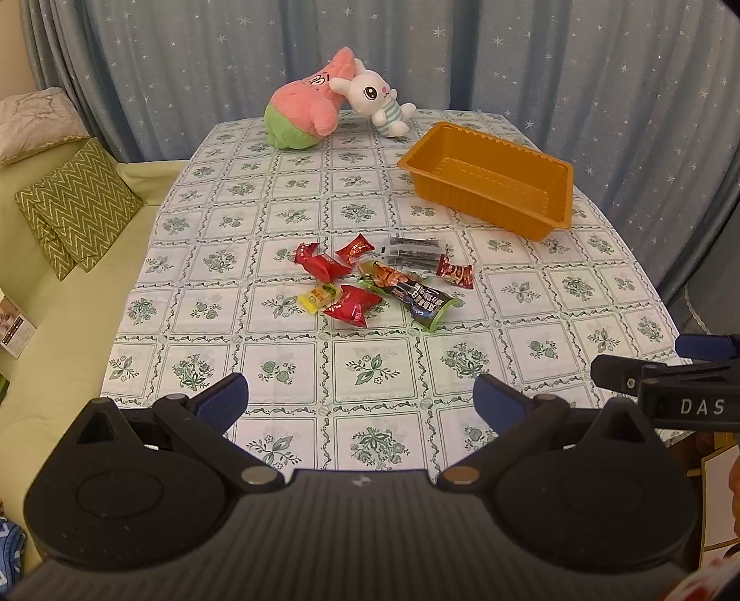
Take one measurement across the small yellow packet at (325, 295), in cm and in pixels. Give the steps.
Actual span: about 4.9 cm
Edge pixels: (302, 305), (339, 289)
Apparent span = sqrt((339 - 302)^2 + (305 - 289)^2) = 40 px
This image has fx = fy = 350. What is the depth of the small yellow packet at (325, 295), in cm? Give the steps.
Depth = focal length * actual span / apparent span = 350 * 4.9 / 40 = 42.9 cm
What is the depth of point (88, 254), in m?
0.905
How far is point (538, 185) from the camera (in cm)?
56.2
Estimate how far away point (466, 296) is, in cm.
41.3
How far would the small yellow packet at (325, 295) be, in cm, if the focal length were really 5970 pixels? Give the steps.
Depth = focal length * actual span / apparent span = 5970 * 4.9 / 40 = 731.3 cm
